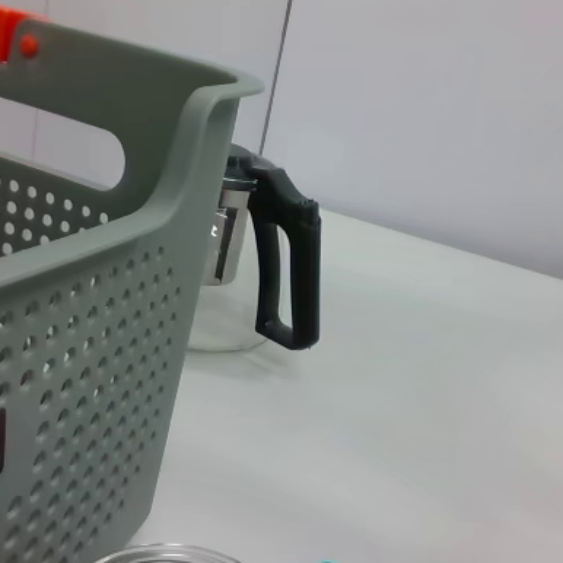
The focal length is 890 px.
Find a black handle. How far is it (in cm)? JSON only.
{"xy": [277, 206], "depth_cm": 52.8}
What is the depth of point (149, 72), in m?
0.363
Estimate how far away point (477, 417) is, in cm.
55.7
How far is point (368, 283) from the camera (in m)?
0.765
